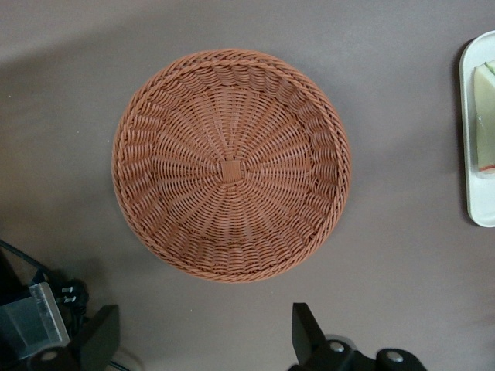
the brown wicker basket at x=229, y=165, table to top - 6.1 cm
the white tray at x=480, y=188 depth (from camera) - 42.7 cm
